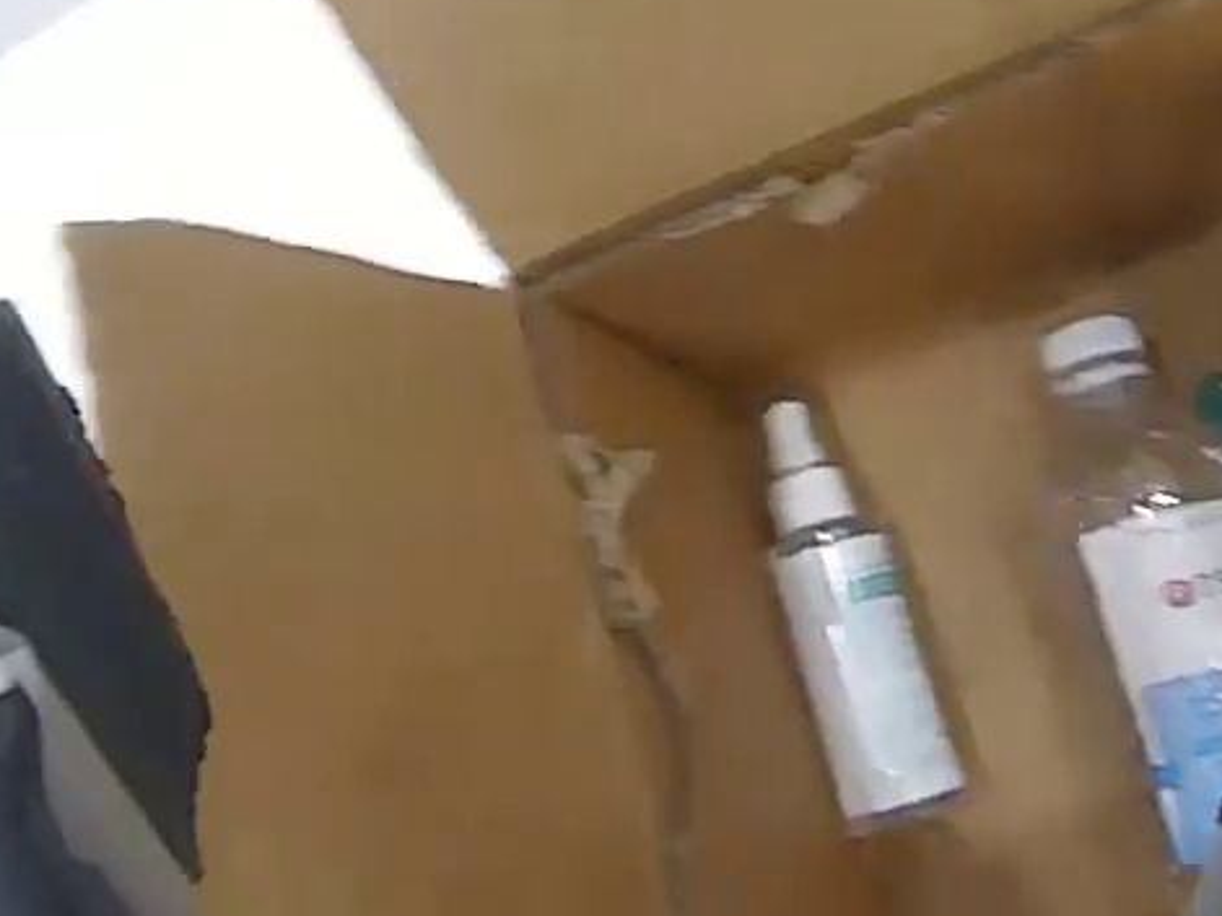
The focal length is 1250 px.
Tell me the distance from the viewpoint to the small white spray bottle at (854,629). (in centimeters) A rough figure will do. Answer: Approx. 40 cm.
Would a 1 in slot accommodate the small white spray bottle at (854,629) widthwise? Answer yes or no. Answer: No.
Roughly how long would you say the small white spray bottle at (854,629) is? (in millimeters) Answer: Approx. 140 mm.
